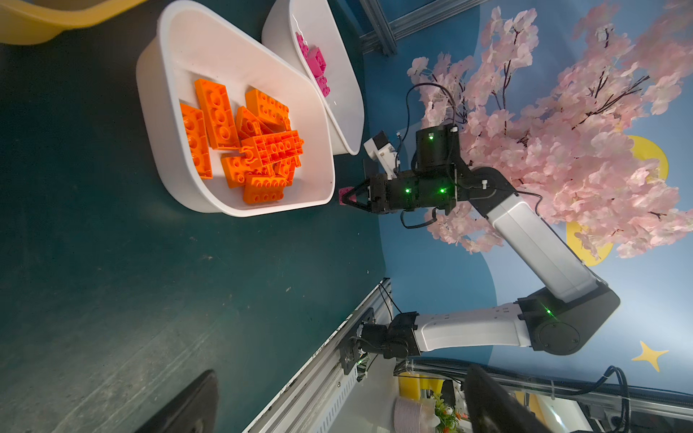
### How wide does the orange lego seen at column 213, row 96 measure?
1.3 inches

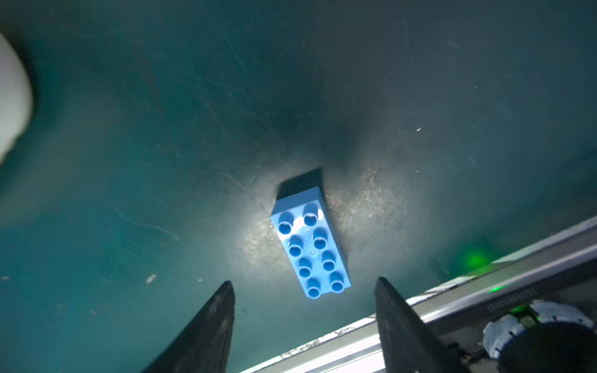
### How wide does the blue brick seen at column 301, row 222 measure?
1.2 inches

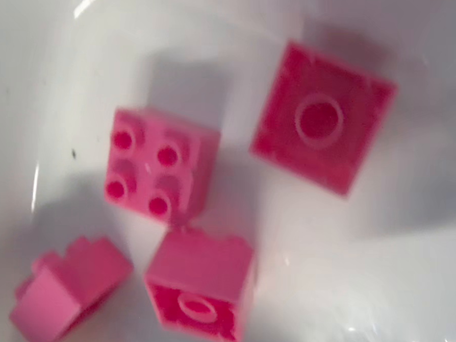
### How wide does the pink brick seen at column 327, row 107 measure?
1.2 inches

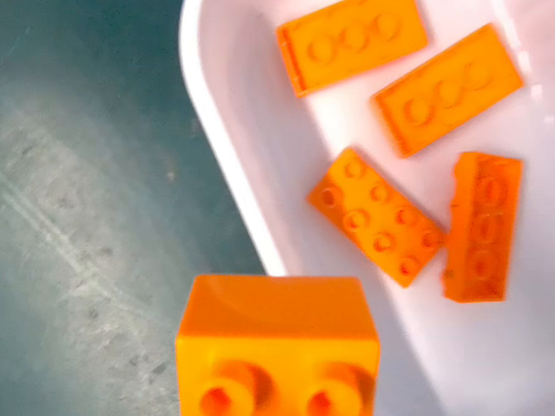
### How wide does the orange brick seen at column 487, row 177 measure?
1.2 inches

